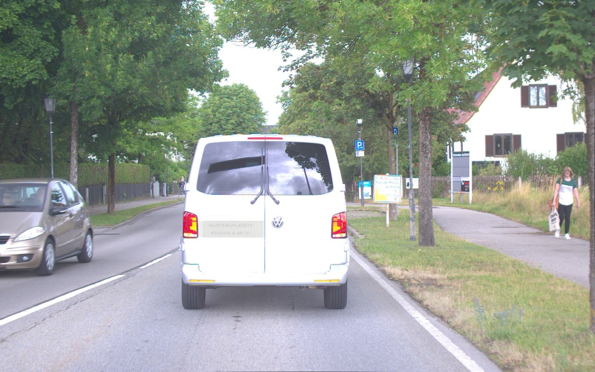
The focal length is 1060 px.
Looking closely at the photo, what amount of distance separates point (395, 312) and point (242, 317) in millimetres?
1679

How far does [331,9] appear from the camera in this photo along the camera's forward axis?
2082 centimetres

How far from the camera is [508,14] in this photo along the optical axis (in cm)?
898

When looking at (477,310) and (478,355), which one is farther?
(477,310)

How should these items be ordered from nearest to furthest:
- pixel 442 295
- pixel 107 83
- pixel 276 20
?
pixel 442 295
pixel 276 20
pixel 107 83

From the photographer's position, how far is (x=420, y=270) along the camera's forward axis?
16.9m

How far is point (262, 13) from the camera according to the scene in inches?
811

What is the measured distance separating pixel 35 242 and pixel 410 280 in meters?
6.05

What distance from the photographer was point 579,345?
8990mm

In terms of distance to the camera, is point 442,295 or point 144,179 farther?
point 144,179

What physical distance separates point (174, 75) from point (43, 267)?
59.0ft

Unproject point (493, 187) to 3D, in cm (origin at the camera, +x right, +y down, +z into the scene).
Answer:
(986, 28, 5289)

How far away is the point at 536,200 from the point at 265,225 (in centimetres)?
2530

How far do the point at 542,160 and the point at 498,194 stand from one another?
23.1ft

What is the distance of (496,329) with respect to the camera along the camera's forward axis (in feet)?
33.2

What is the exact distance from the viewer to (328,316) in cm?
1140

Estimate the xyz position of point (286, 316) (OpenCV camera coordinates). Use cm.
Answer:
(-10, 146, 1159)

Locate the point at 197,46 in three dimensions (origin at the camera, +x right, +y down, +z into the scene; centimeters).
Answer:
(-322, -440, 3478)

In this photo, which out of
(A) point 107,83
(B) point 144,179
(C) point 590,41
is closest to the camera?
(C) point 590,41

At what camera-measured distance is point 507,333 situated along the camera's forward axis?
9505 mm

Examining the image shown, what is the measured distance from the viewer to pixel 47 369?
8.56 metres

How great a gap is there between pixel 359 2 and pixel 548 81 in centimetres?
1200

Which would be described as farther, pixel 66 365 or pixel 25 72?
pixel 25 72
